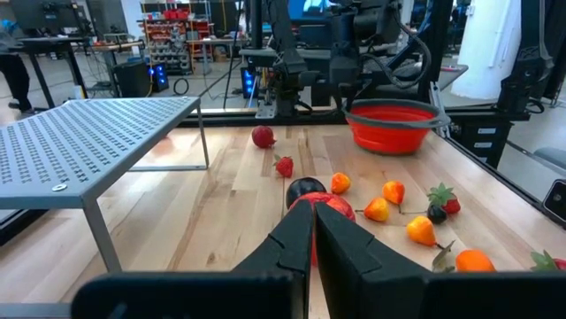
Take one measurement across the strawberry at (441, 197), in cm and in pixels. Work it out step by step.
Actual size ≈ 4.3 cm
Endpoints: (437, 188), (449, 214)
Size in the image = √((449 - 437)² + (214 - 188)²) = 29 px
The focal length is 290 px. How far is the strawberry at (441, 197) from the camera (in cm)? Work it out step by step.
Distance from the camera = focal length × actual size / size in the image = 290 × 4.3 / 29 = 43.0 cm
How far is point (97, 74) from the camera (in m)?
3.747
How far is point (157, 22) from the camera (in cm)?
363.5
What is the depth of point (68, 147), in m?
0.298
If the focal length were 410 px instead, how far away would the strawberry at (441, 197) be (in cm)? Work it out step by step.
Distance from the camera = focal length × actual size / size in the image = 410 × 4.3 / 29 = 60.8 cm
